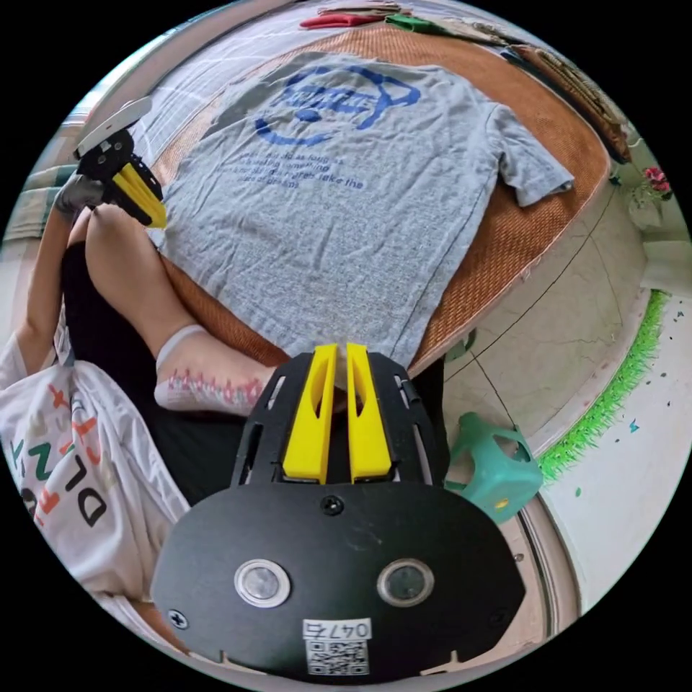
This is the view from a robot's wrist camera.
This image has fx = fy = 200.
estimated depth of the surface at (389, 259) (m):
0.183
the surface at (285, 355) distance to camera (m):
0.219
the surface at (409, 318)-to-surface at (229, 302) depth gap (m):
0.032
the surface at (495, 324) farther than the surface at (397, 172) by (m):
0.505
the surface at (291, 259) z-depth (m):
0.201
dist the surface at (397, 172) to the surface at (285, 355) (m):
0.238
